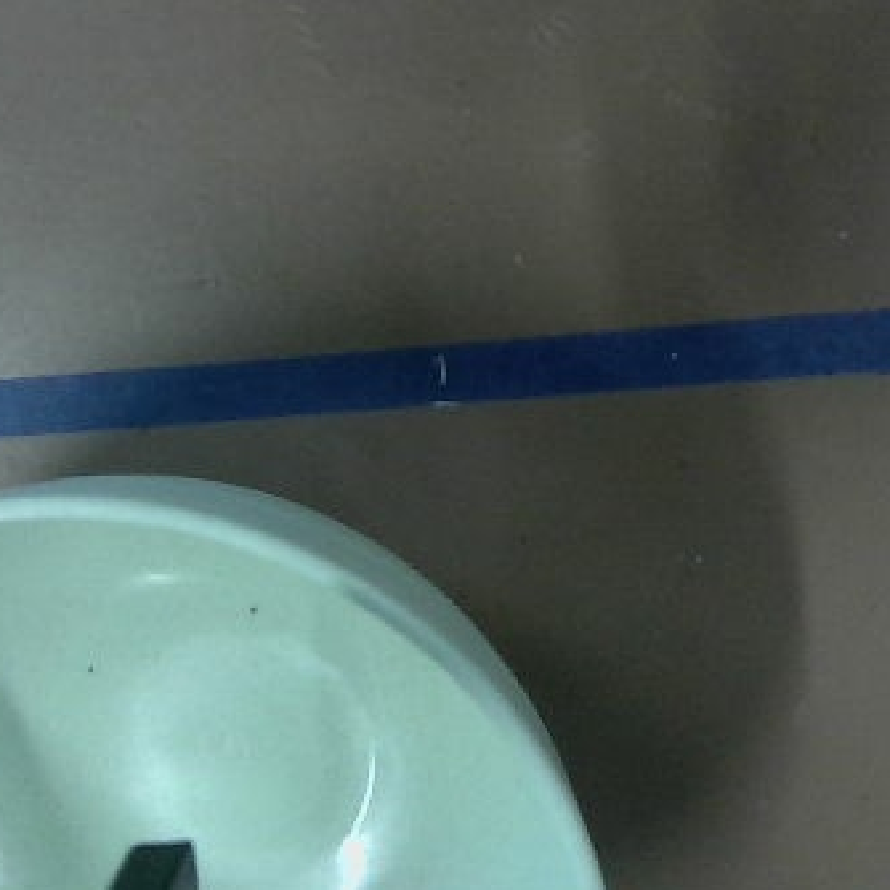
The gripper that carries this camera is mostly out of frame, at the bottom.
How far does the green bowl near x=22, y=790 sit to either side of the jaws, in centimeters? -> 9.4 cm left
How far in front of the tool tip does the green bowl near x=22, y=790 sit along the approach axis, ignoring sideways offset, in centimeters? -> ~6.3 cm
